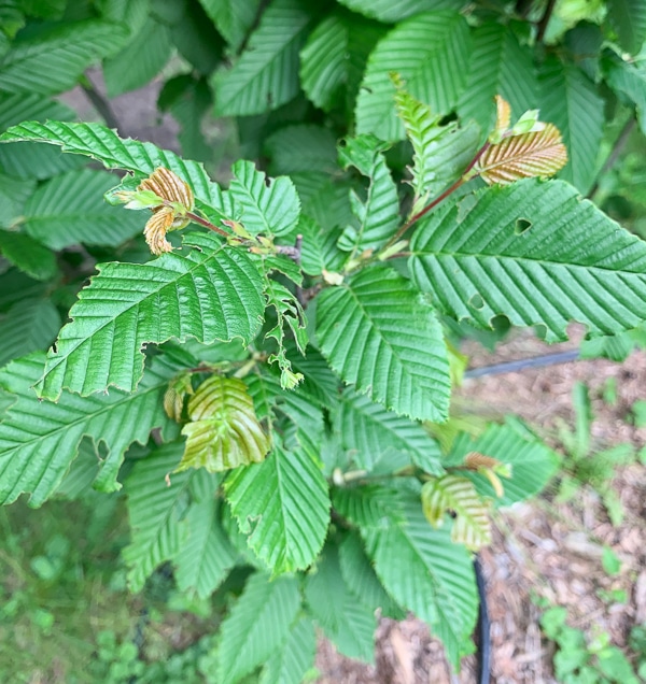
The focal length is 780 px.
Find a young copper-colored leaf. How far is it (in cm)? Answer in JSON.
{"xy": [223, 427], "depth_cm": 34.4}
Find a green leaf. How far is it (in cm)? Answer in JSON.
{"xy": [152, 313], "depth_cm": 30.1}
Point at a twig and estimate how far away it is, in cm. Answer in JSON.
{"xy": [614, 153], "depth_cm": 56.4}
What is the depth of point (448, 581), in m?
0.481
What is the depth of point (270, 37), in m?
0.504
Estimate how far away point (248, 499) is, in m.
0.363
